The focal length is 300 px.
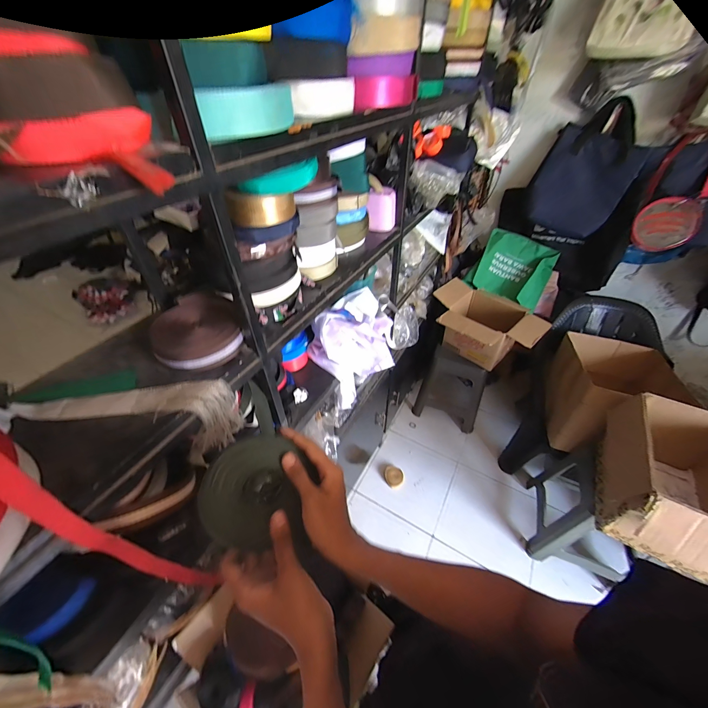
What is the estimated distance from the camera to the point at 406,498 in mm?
1447

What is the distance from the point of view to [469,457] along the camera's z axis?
1.608 meters

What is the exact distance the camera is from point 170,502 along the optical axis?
43.0 cm

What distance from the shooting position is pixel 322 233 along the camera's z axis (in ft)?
1.926

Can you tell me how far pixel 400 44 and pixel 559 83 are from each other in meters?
1.116

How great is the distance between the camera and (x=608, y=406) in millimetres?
1043

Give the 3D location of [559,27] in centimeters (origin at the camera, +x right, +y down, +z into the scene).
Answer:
(77.4, -123.1, 113.5)

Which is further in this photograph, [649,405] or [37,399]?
[649,405]

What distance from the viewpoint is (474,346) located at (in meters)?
1.354

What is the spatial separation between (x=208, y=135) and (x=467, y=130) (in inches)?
41.28

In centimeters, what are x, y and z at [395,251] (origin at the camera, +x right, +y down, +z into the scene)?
(12.0, -29.2, 86.1)

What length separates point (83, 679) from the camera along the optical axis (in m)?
0.351

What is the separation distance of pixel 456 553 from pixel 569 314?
1220mm

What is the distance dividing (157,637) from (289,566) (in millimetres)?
494

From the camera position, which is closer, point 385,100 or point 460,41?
point 385,100

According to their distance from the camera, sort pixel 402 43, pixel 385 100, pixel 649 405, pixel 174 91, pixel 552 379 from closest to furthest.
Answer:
1. pixel 174 91
2. pixel 402 43
3. pixel 385 100
4. pixel 649 405
5. pixel 552 379

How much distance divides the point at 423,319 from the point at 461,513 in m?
0.924

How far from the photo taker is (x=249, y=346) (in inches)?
18.93

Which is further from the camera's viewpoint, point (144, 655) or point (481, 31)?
point (481, 31)

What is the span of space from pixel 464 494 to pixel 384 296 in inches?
43.59

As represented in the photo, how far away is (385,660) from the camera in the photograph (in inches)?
20.28

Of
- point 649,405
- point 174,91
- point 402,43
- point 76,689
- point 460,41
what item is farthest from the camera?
point 649,405

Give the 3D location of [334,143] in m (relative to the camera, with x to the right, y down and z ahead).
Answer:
(-0.030, -0.327, 0.469)
